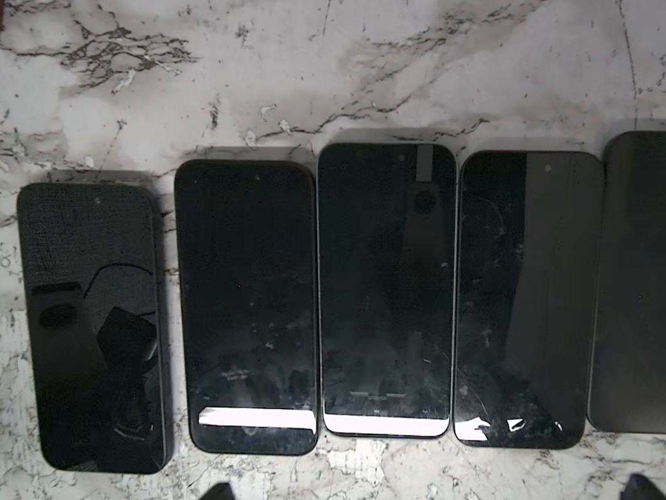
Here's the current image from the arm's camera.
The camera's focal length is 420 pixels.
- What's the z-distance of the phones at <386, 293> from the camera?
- That's 21.4 centimeters.
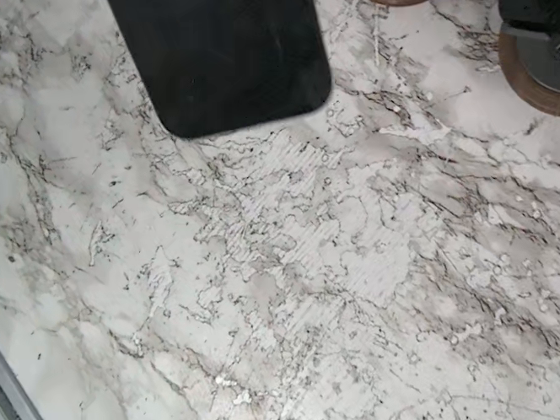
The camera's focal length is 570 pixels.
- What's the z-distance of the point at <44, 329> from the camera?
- That's 45.1 centimeters.
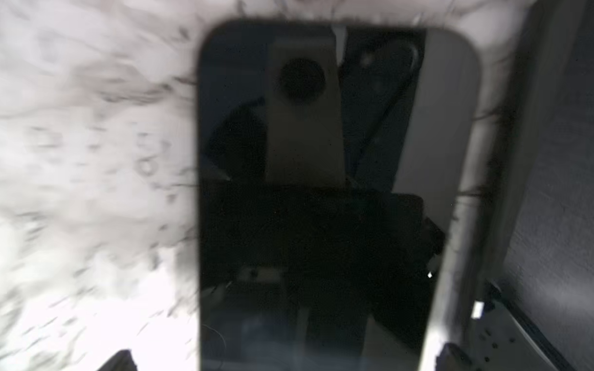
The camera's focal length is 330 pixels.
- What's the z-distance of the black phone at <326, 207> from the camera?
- That's 9.7 centimeters.
